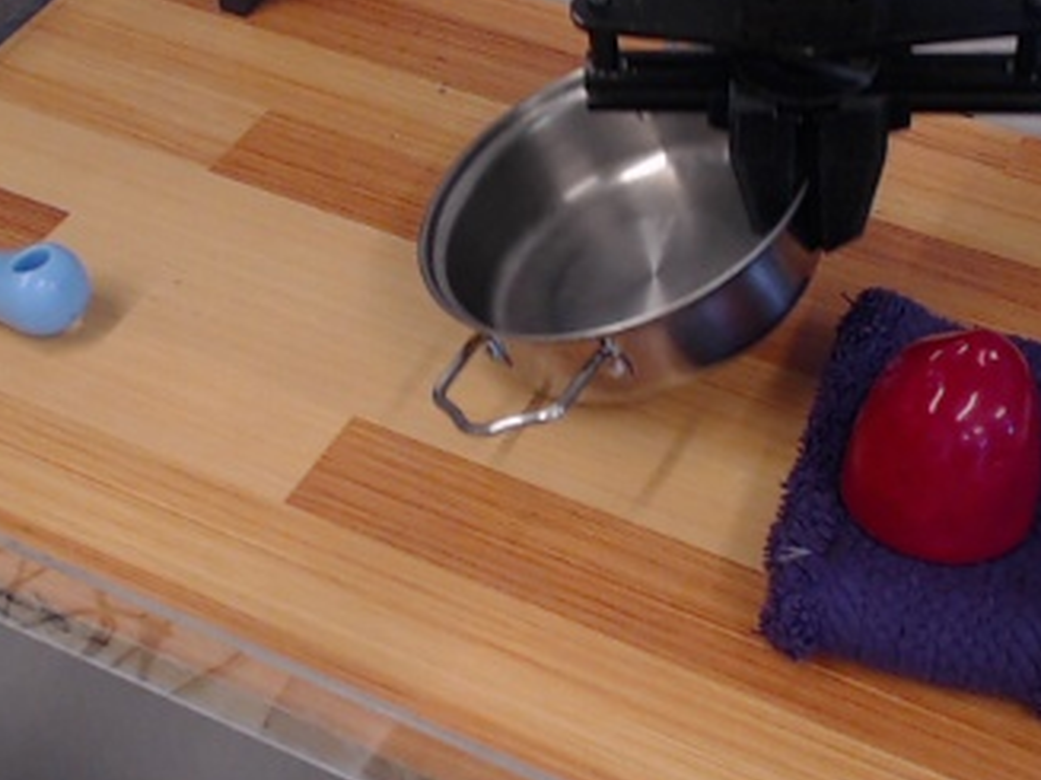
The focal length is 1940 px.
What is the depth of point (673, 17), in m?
0.410
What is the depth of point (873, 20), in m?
0.398
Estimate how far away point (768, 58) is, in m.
0.426
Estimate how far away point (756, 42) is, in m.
0.406
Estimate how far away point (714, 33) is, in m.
0.407
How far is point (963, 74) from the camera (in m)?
0.418
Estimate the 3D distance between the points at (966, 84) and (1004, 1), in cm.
2.1
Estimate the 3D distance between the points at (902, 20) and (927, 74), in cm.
1.9
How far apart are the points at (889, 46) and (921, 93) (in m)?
0.022
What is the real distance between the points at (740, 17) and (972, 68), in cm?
5.3
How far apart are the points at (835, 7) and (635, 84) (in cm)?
5.3
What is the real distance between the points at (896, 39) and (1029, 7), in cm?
2.9
